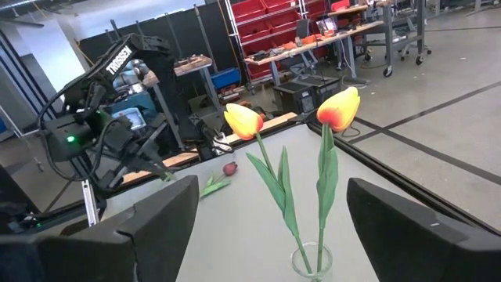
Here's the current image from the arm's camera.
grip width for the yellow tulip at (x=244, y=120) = 31 mm
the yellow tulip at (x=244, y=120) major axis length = 48 mm
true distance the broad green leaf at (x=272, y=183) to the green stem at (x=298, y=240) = 76 mm
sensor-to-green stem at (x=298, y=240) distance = 296 mm
